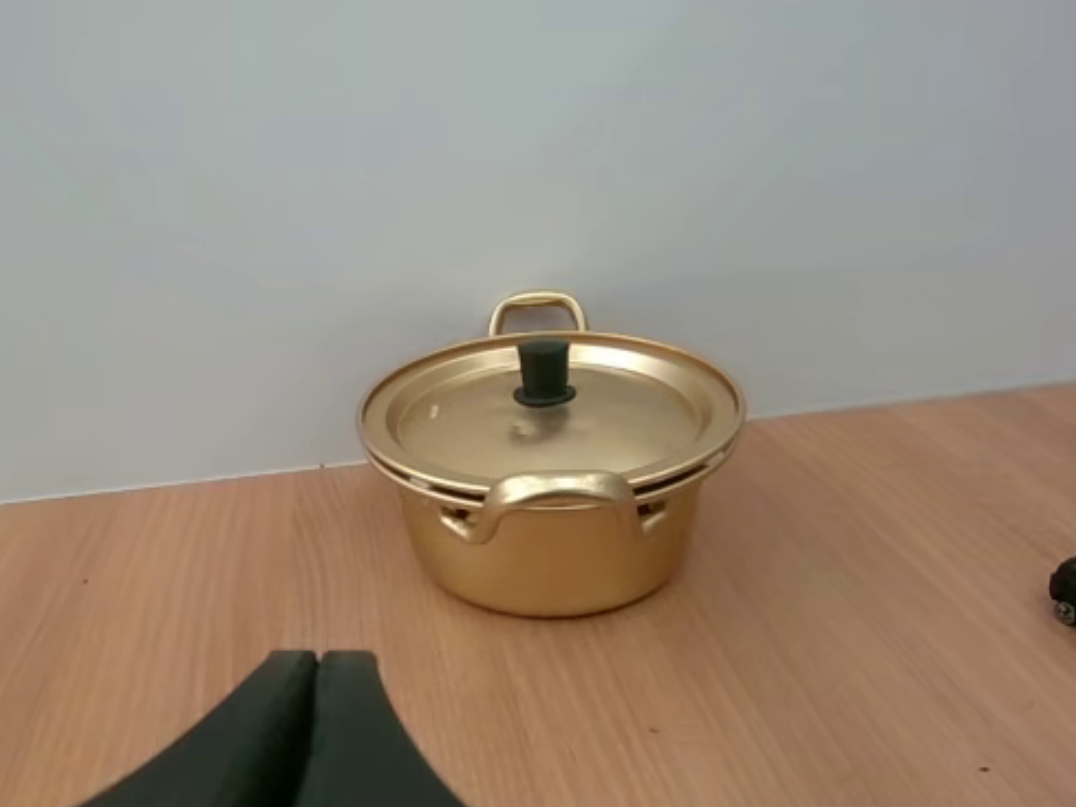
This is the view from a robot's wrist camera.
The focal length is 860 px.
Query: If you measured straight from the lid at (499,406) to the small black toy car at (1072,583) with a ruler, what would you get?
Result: 23.6 cm.
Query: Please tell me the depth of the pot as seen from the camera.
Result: 31.2 cm.
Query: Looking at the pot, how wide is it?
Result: 15.9 cm.
